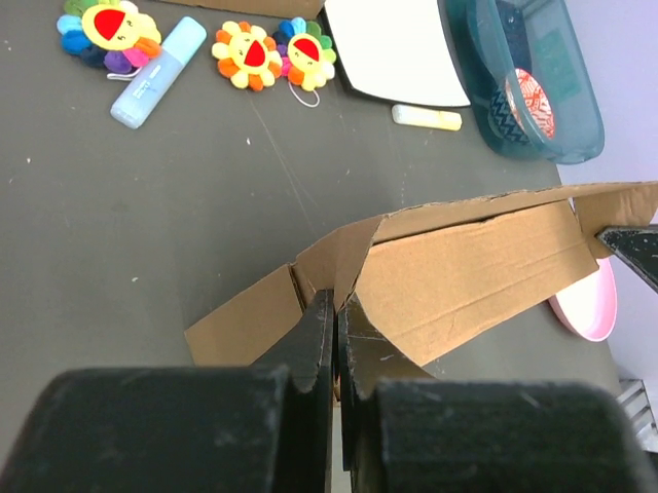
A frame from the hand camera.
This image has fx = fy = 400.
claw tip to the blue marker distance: 26cm
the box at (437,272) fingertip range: 8cm
